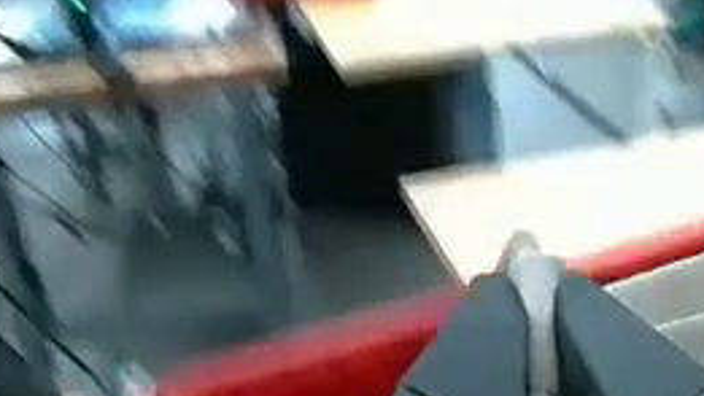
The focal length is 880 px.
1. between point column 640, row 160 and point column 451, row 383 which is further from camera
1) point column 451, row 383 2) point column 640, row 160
2
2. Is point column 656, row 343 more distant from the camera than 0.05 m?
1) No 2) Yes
2
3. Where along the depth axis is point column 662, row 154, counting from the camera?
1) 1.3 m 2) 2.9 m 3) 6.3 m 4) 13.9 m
1
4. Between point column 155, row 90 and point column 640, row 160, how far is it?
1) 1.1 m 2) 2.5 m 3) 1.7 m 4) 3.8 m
1
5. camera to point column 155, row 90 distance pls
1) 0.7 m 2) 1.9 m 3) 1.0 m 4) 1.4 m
2
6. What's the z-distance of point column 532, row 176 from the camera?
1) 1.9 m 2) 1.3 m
2
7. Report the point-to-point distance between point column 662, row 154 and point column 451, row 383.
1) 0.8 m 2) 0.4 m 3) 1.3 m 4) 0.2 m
3
